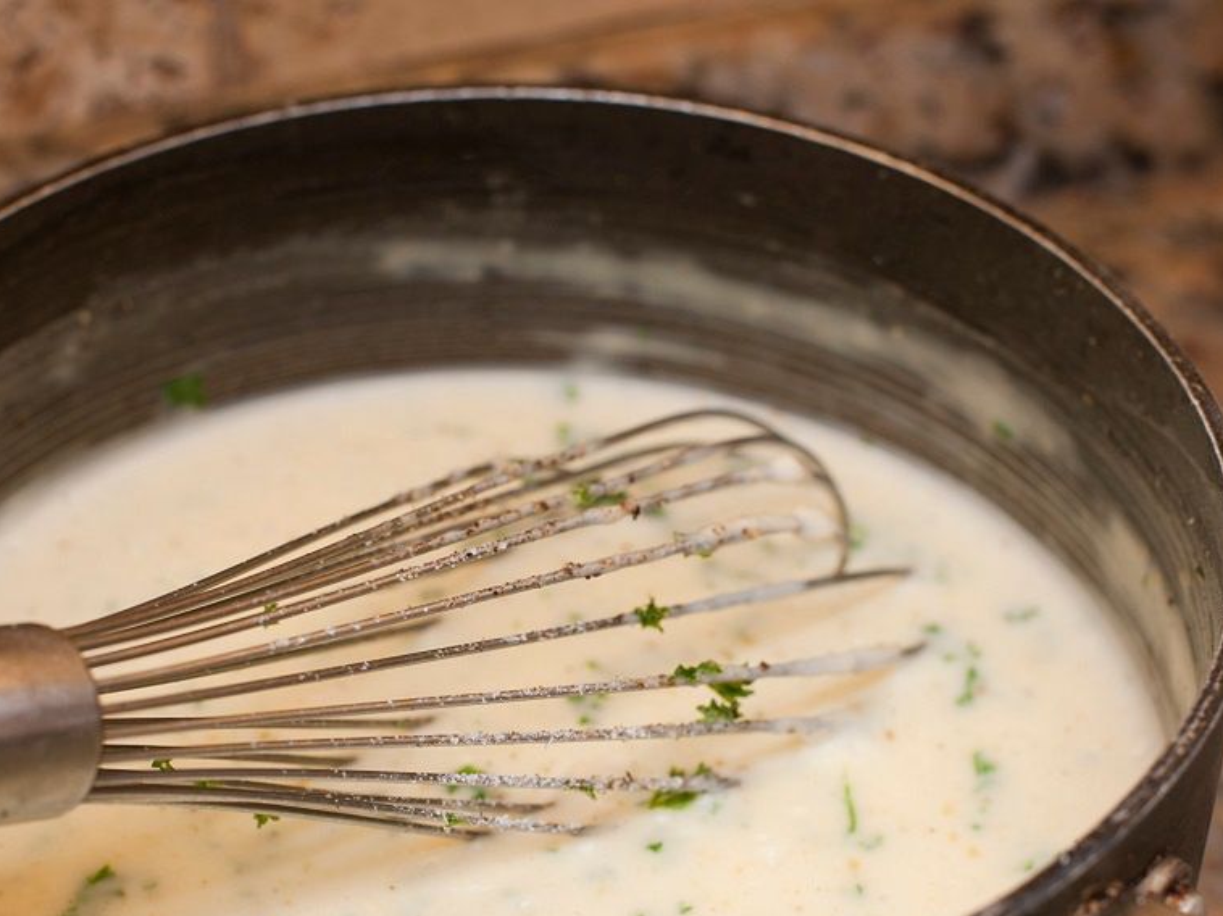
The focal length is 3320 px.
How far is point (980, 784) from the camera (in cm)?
47.6
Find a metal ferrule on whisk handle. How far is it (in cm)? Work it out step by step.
Pixel: (26, 721)
Opposite edges: (15, 626), (39, 818)
Size in pixels = sqrt((39 - 15)^2 + (818 - 626)^2) = 193 px
Real size ≈ 2.3 cm
Depth = focal length * real size / size in pixels = 3320 * 2.3 / 193 = 39.6 cm
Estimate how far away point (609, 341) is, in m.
0.547
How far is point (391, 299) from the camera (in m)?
0.537
